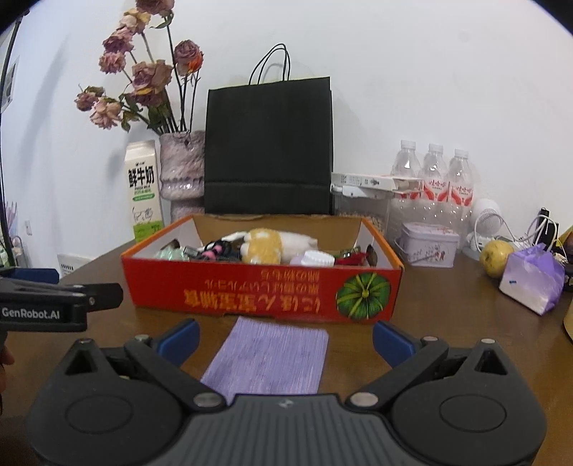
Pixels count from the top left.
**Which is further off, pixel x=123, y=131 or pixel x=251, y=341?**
pixel x=123, y=131

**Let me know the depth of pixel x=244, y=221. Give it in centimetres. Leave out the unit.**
48.4

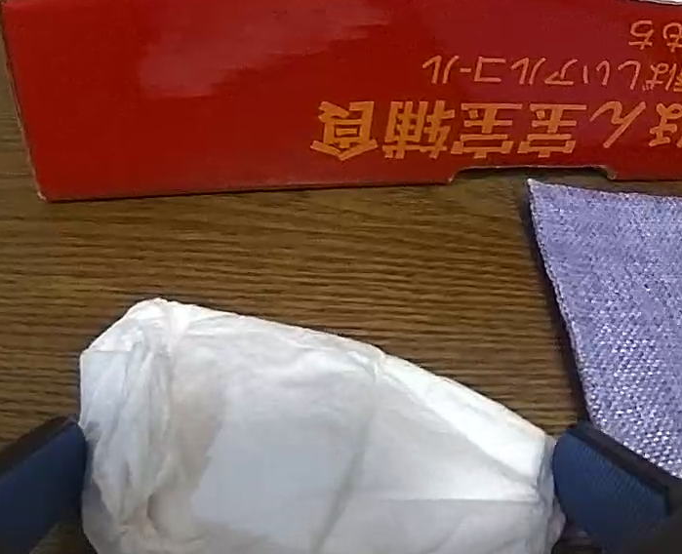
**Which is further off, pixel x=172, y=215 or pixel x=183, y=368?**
pixel x=172, y=215

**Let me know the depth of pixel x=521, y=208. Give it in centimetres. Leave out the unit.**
22.7

